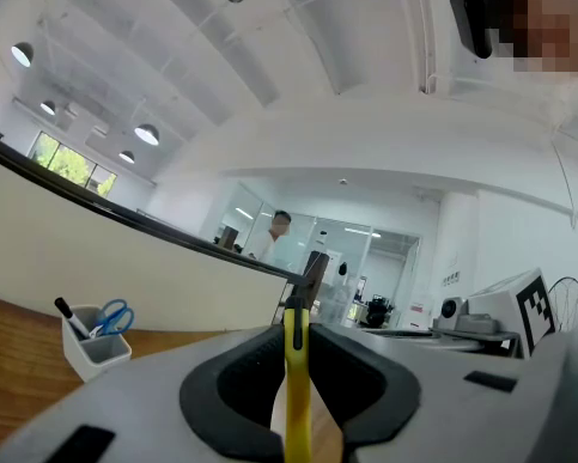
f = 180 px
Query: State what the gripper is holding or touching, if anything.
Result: A slim yellow and black object
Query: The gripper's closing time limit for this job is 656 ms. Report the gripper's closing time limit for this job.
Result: The closing time limit is 656 ms.
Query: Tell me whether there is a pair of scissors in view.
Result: Yes, there is a pair of scissors with blue handles.
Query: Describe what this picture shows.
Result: A black gripper holds a yellow and black object above a desk in a white office, with a pen holder on the left and glass-walled rooms in the background.
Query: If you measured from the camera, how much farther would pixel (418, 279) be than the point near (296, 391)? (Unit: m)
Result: Approx. 2.46 metres
